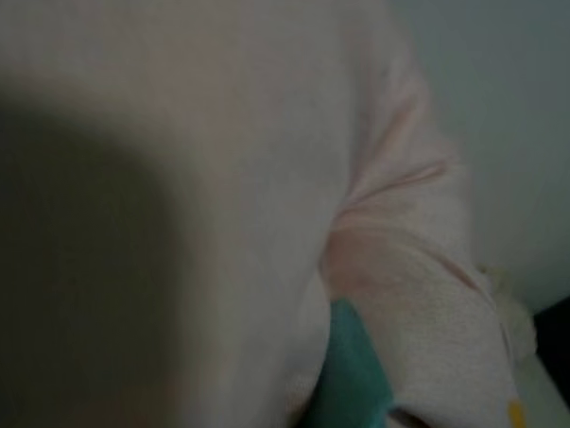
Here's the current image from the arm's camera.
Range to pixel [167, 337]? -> Roughly 9.3 centimetres from the viewpoint.
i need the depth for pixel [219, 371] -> Estimated at 9.5 centimetres.
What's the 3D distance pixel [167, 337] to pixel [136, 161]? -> Roughly 4.3 centimetres in a straight line.
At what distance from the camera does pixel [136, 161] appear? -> I'd say 9.3 centimetres.
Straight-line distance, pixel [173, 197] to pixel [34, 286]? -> Around 3.8 centimetres.
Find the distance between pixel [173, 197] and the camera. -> Somewhere near 9.9 centimetres.
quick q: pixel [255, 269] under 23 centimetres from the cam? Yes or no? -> yes
